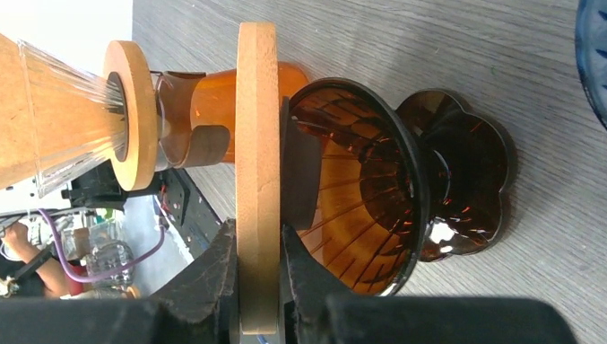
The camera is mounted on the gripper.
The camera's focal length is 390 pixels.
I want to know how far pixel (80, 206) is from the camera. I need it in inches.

Depth: 20.4 inches.

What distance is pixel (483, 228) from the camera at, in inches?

Around 7.9 inches.

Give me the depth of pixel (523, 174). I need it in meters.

Close to 0.195 meters.

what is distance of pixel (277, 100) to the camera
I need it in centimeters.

About 10.7 centimeters from the camera.

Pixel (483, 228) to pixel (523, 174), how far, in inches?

Straight line: 1.2 inches.

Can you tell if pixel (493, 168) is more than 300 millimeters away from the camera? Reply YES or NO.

NO

